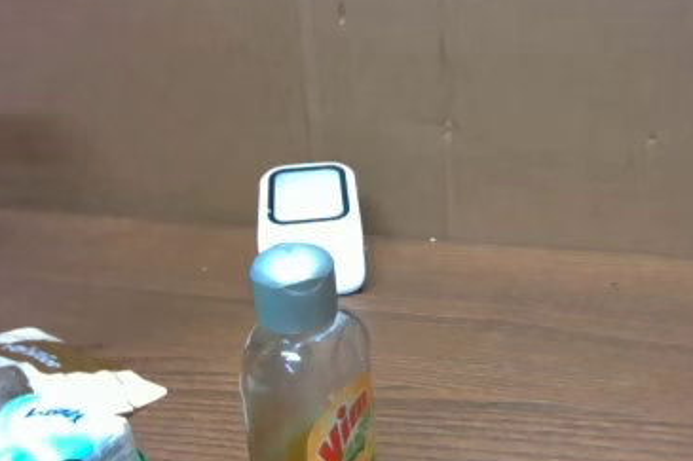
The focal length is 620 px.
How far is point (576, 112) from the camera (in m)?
0.567
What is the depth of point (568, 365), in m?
0.442
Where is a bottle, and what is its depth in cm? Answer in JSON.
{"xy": [308, 389], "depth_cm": 23.5}
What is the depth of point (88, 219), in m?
0.757
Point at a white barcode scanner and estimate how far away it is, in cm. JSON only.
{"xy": [308, 190], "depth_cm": 57.1}
